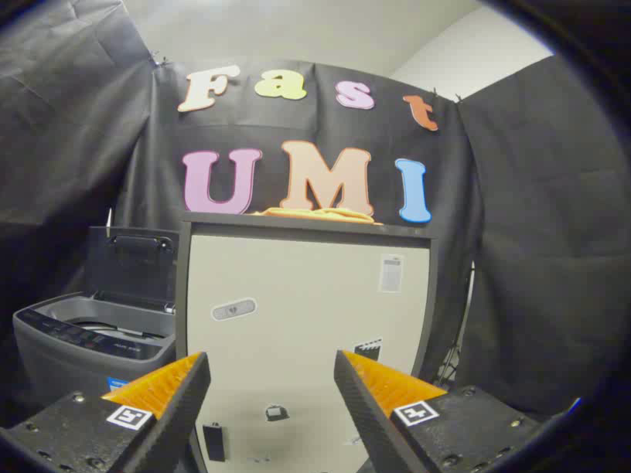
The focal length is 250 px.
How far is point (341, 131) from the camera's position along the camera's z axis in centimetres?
96.0

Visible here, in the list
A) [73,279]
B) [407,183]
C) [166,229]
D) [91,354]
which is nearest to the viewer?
[91,354]

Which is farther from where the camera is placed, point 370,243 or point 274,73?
point 274,73

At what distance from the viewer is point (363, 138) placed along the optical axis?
98.0 centimetres

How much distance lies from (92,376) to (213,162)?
0.826 metres

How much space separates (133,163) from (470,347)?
176.4 cm

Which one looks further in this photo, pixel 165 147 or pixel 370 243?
pixel 165 147

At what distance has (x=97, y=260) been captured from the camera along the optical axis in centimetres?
50.0

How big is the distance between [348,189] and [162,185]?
2.216 feet

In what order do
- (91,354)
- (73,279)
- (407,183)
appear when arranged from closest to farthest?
(91,354), (73,279), (407,183)

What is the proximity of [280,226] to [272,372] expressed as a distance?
0.245 meters

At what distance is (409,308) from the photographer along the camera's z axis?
1.225 feet

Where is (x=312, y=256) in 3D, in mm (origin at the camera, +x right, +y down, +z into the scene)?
(-3, 30, 341)

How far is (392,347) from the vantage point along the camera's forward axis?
36.4 centimetres

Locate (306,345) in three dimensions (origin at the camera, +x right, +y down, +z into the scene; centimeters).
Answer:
(-0.8, 17.8, 33.0)

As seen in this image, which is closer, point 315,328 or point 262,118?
point 315,328

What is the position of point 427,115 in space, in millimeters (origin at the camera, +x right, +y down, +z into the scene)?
(626, -745, 1124)

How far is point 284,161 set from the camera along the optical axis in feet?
2.863

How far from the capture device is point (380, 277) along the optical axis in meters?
0.363

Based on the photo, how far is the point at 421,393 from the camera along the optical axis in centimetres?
8.6

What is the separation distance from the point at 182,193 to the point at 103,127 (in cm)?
42.0

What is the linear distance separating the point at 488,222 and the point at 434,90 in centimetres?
103.4

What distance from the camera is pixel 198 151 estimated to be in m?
0.813
